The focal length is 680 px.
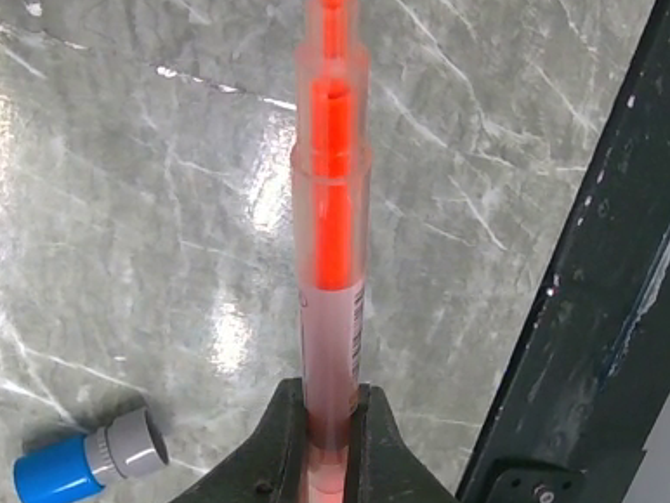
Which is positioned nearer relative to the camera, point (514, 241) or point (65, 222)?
point (65, 222)

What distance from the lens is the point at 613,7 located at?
12.52 inches

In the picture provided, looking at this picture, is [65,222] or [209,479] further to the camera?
[65,222]

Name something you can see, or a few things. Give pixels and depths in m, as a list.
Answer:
- blue cap (91, 462): 0.290 m
- uncapped orange marker (330, 193): 0.084 m
- marbled table (25, 158): 0.267 m

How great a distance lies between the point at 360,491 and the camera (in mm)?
83

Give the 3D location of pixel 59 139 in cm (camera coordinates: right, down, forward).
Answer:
(-10.5, -4.2, 26.9)

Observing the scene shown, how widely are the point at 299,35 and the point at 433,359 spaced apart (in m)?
0.17

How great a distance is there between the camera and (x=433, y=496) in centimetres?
8.1

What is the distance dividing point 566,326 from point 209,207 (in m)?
0.21

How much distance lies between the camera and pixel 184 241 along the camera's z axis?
0.971 ft

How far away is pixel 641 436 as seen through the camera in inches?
16.49

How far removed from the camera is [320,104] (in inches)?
2.92

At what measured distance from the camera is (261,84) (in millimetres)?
284

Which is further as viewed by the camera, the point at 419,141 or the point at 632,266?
the point at 632,266

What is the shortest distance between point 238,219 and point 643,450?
30.9 cm

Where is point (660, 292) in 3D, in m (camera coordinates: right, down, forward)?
(0.188, 0.023, 0.381)

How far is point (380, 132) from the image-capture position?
305 mm

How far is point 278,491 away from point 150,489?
0.908 feet
